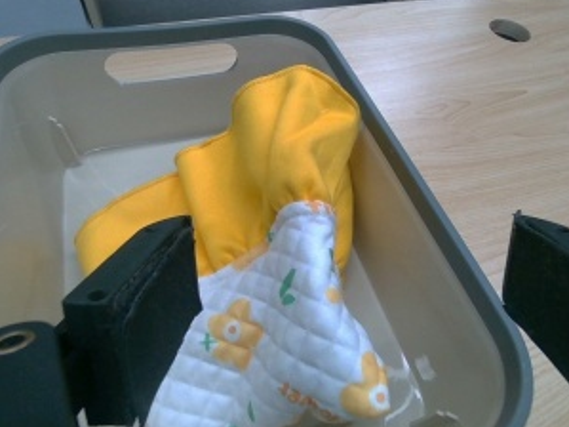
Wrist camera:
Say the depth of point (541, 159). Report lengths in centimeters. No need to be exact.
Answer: Approximately 34 cm.
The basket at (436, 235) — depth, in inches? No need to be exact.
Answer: Maybe 7 in.
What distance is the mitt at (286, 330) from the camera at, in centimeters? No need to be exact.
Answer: The depth is 16 cm.
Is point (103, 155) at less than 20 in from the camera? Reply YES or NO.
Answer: YES.
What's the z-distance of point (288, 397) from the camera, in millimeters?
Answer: 156 mm from the camera.
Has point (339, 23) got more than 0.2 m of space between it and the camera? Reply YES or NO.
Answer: YES.
